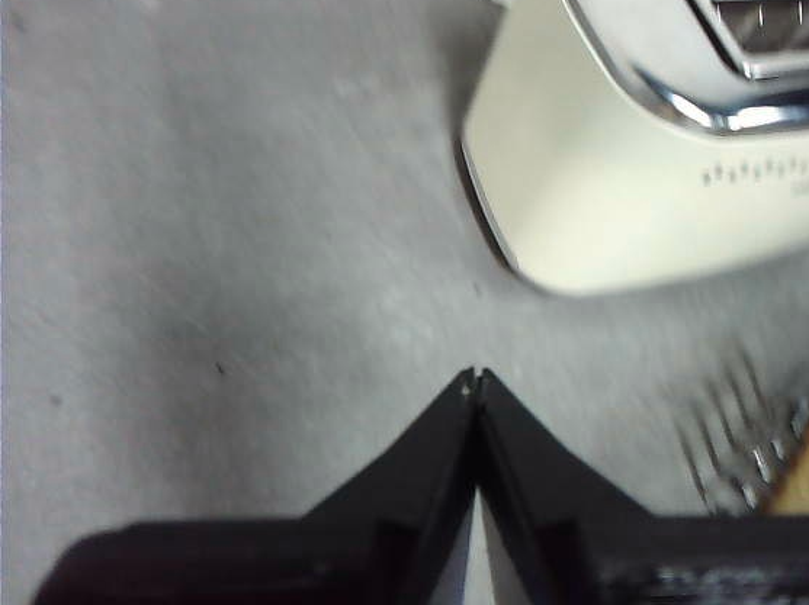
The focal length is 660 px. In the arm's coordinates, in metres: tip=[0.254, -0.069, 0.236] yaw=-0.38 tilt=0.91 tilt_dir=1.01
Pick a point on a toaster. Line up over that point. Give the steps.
Toaster: pixel (705, 83)
Going straight down, the gripper lands at: (375, 555)
Offset right in the image ≈ 0.099 m
Offset up in the image ≈ 0.149 m
Image right, in the arm's axes = (cos(yaw), sin(yaw)) = (cos(-0.38), sin(-0.38)) = (0.929, -0.371)
Image up, in the arm's axes = (-sin(yaw), cos(yaw)) = (0.371, 0.929)
Move = offset right × image right + offset up × image up = 0.099 × (0.929, -0.371) + 0.149 × (0.371, 0.929) = (0.147, 0.102) m
Target = tip + move = (0.254, -0.069) + (0.147, 0.102) = (0.401, 0.033) m
Length of the move = √(0.147² + 0.102²) = 0.179 m
Lined up before moving (within 0.02 m)? 0.179 ≥ 0.02, so no
